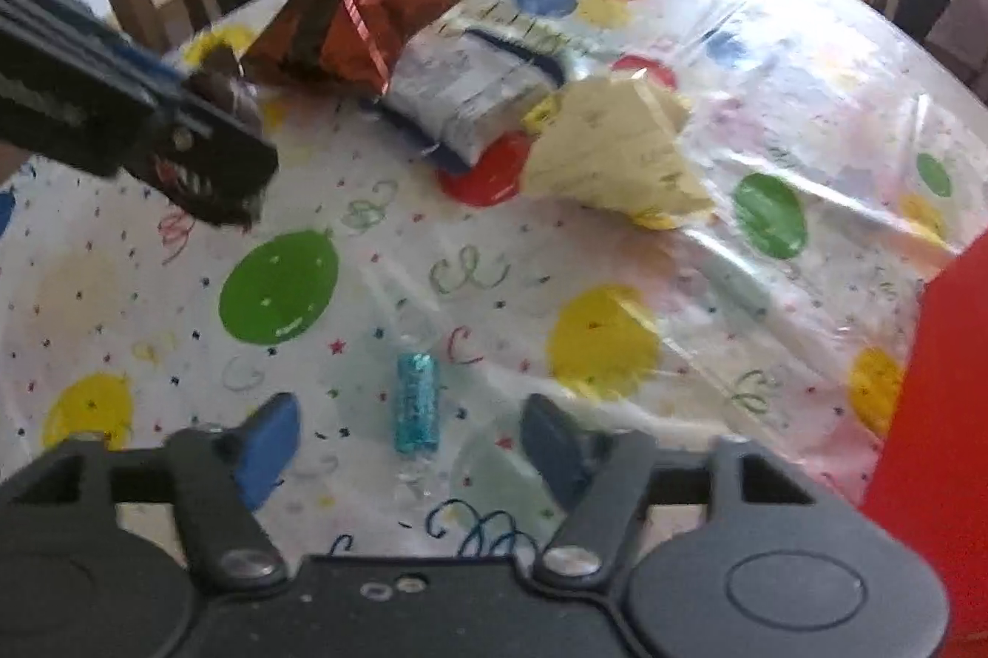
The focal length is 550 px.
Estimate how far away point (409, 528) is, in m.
0.16
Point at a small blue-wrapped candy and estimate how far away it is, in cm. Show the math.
Location: (415, 401)
Edges: (416, 352), (416, 456)
Size in pixels = 456 - 352 = 104 px
Actual size: about 3.5 cm
Depth = focal length * actual size / size in pixels = 550 * 3.5 / 104 = 18.5 cm
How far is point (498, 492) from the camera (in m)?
0.17
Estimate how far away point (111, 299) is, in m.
0.21
